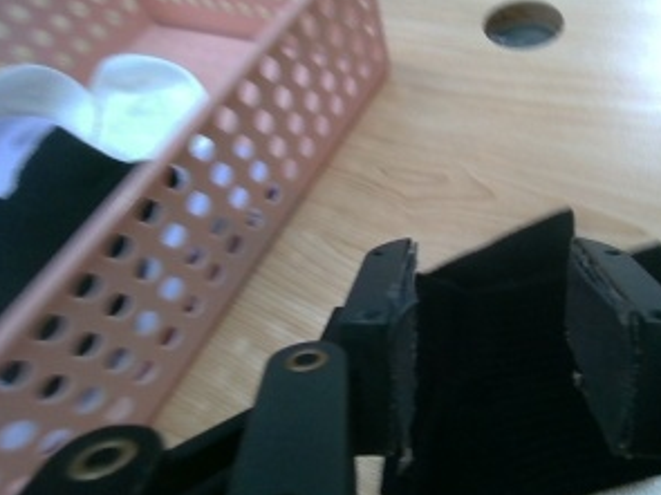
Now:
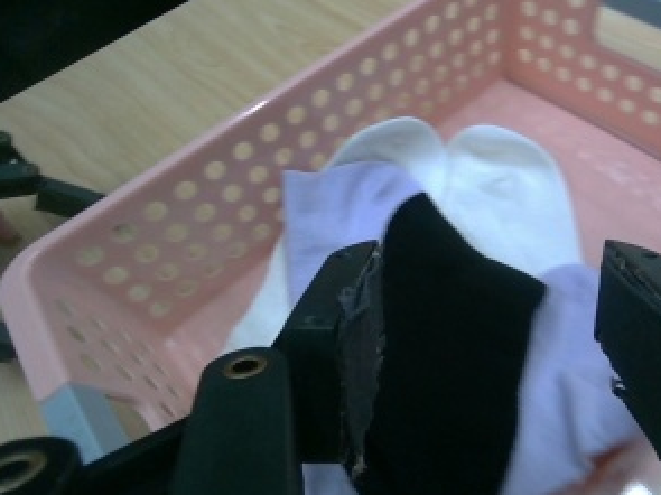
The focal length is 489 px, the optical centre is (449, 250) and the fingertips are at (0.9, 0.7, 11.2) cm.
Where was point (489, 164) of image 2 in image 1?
[137, 94]
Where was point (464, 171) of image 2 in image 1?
[113, 106]
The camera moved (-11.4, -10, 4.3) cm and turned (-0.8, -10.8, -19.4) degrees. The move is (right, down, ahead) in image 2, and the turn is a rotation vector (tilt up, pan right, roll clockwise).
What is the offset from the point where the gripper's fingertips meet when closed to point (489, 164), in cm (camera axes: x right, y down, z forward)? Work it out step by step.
Match in image 1: (137, 94)
Lens distortion: small
Corrected for the turn = (137, 94) rotated by (0.8, 10.8, 19.4) degrees = (314, 27)
Shift in x = 314 - 489 = -175 px
Pixels from centre = 314 - 449 = -135 px
Depth = (focal length × move right - pixels from centre × move ahead) / shift = (489 × (-11.4) - (-135) × 4.3) / (-175) = (-5574.6 - (-580.5)) / (-175) = -4994.1 / (-175) = 28.5 cm
Right of the camera = (x - centre x) × depth / focal length = (489 - 449) × 28.5 / 489 = 2.3 cm
Down from the camera = (y - centre y) × depth / focal length = (164 - 250) × 28.5 / 489 = -5.0 cm
Offset = (right, down, depth) - fingertips = (2.3, -5.0, 28.5) - (0.9, 0.7, 11.2) = (1.4, -5.7, 17.3) cm
Between the fingers? no
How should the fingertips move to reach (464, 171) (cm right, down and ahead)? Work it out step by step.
Match in image 1: (113, 106)
Lens distortion: small
Corrected for the turn = (113, 106) rotated by (0.8, 10.8, 19.4) degrees = (291, 32)
Shift in x = 291 - 464 = -173 px
Pixels from centre = 291 - 449 = -158 px
Depth = (focal length × move right - pixels from centre × move ahead) / shift = (489 × (-11.4) - (-158) × 4.3) / (-173) = (-5574.6 - (-679.4)) / (-173) = -4895.2 / (-173) = 28.3 cm
Right of the camera = (x - centre x) × depth / focal length = (464 - 449) × 28.3 / 489 = 0.9 cm
Down from the camera = (y - centre y) × depth / focal length = (171 - 250) × 28.3 / 489 = -4.6 cm
Offset = (right, down, depth) - fingertips = (0.9, -4.6, 28.3) - (0.9, 0.7, 11.2) = (0.0, -5.3, 17.1) cm
Between the fingers? no
